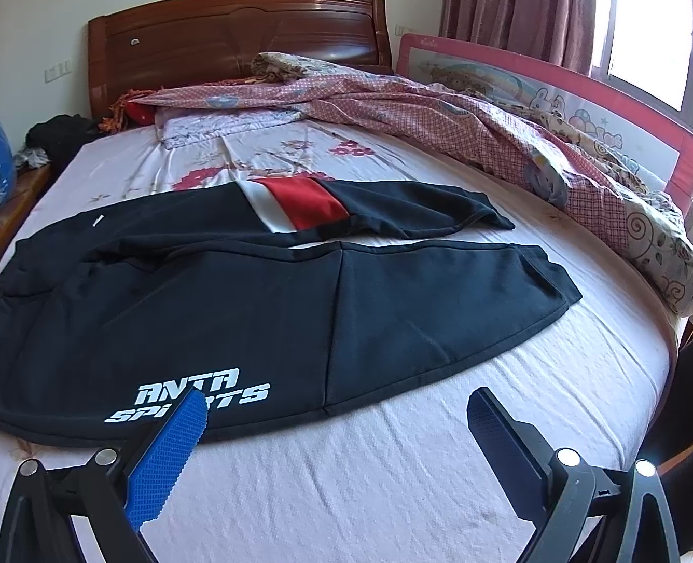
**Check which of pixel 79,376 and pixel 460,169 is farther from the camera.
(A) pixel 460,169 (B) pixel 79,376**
A

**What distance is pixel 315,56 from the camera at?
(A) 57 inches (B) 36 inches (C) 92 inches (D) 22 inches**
A

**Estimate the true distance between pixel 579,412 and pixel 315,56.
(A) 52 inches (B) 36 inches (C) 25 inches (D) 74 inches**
D

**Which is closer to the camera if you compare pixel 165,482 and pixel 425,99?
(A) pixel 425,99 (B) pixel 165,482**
B

